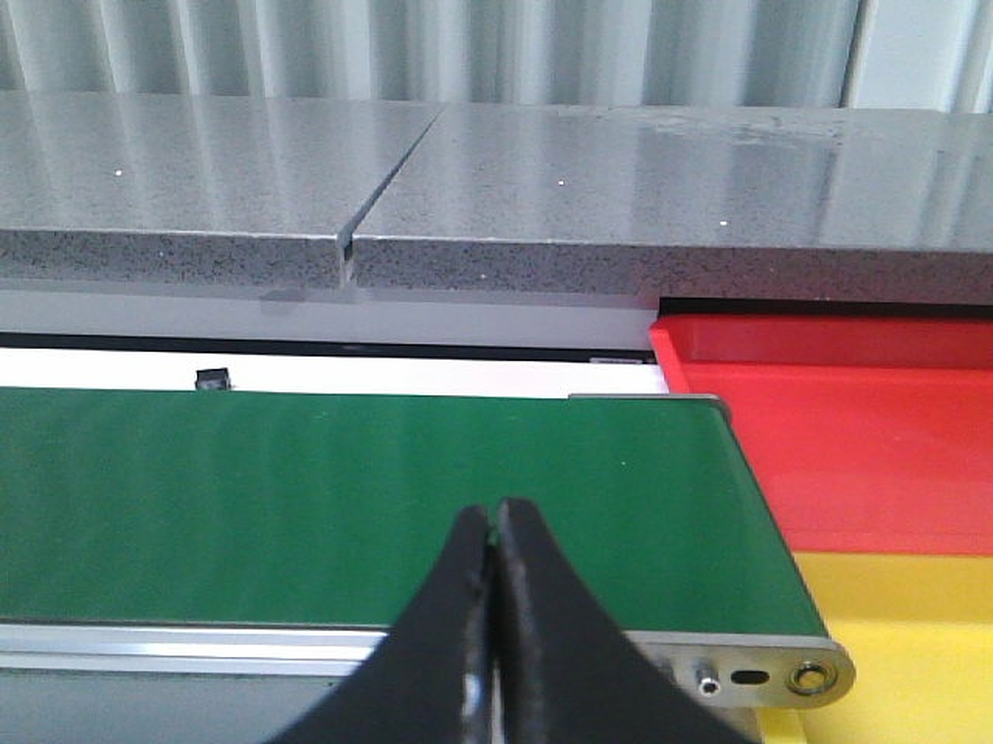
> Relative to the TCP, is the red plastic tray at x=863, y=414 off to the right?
Yes
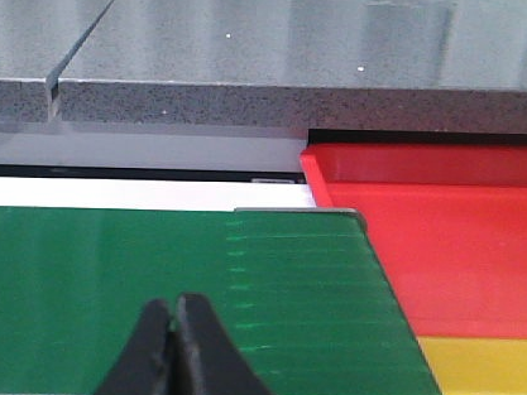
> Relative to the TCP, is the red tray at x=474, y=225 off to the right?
Yes
